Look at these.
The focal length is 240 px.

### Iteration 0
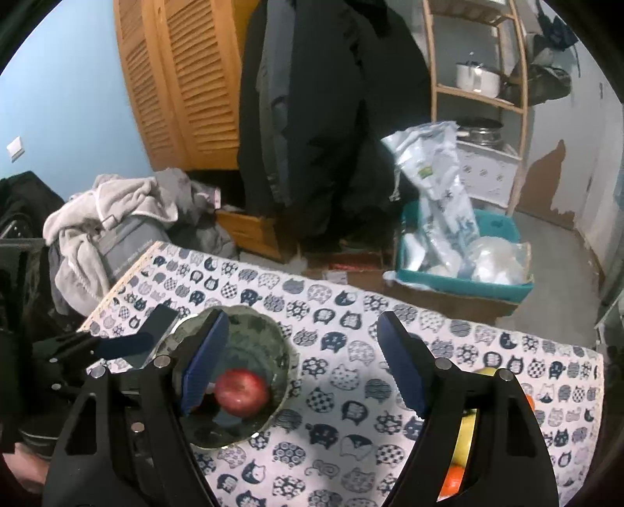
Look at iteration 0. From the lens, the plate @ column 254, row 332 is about 0.397 m away.

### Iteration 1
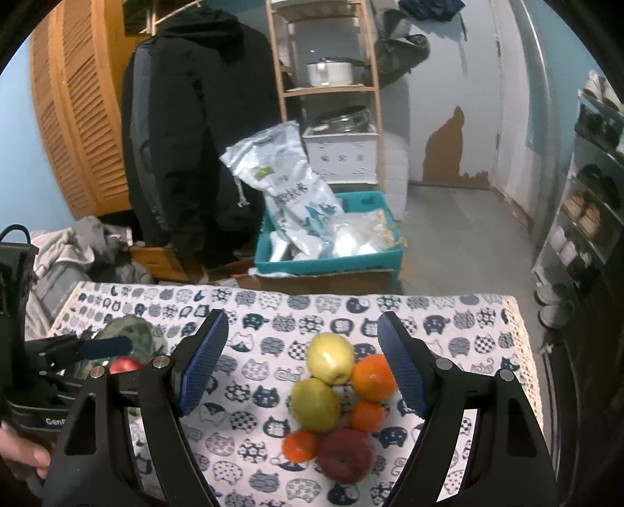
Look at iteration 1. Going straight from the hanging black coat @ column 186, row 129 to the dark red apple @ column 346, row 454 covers 0.705 m.
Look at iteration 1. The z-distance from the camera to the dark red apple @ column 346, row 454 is 0.189 m.
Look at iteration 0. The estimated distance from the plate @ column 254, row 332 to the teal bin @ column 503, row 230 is 0.710 m.
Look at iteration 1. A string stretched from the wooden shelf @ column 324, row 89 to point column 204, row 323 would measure 0.716 m.
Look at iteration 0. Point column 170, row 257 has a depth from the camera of 0.560 m.
